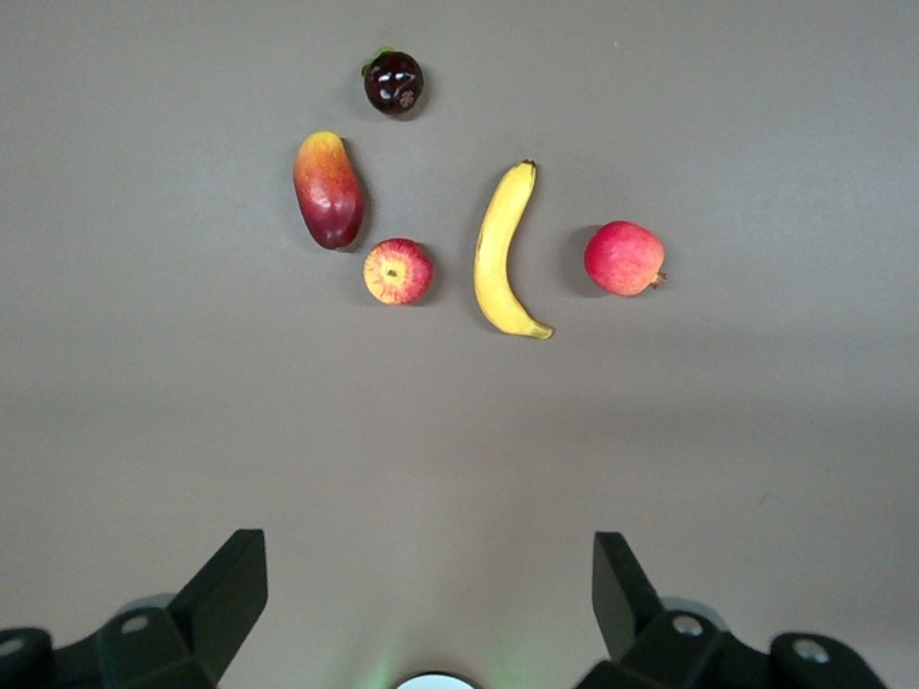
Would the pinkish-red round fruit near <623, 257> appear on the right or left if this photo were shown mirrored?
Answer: Left.
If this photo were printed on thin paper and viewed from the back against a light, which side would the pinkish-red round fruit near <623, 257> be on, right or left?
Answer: Left.
